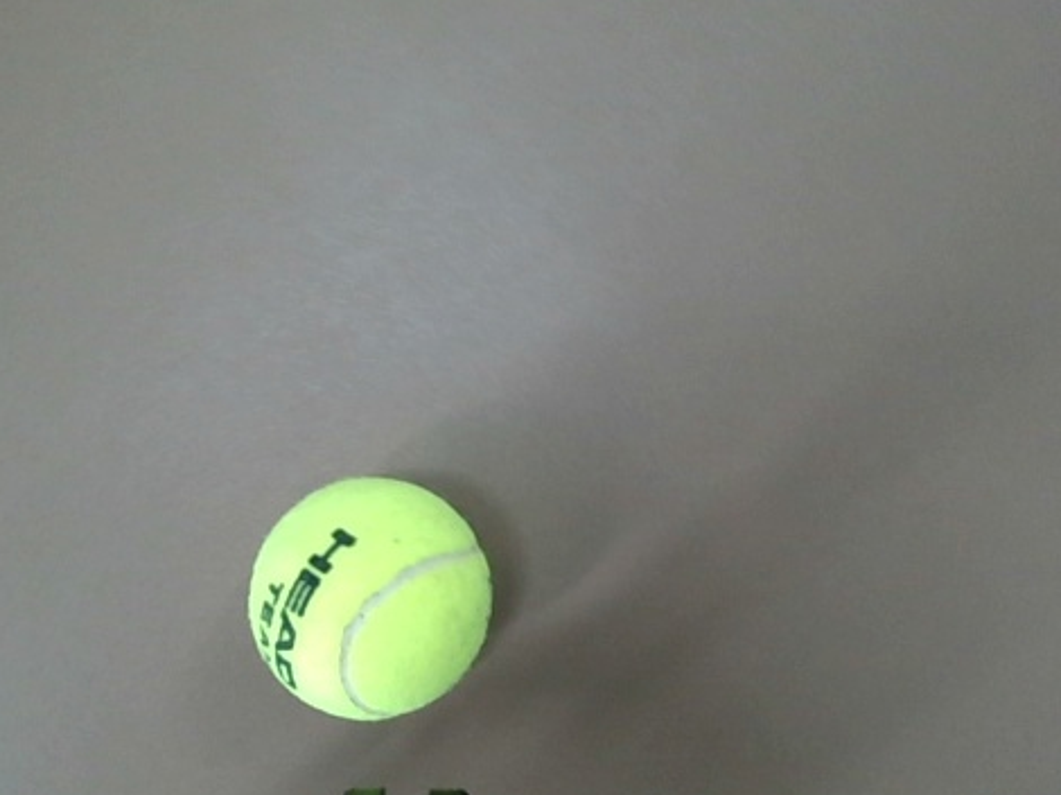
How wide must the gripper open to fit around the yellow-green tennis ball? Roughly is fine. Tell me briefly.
Something like 6 centimeters.
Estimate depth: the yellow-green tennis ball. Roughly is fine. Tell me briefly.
The camera is 21 centimeters from the yellow-green tennis ball.
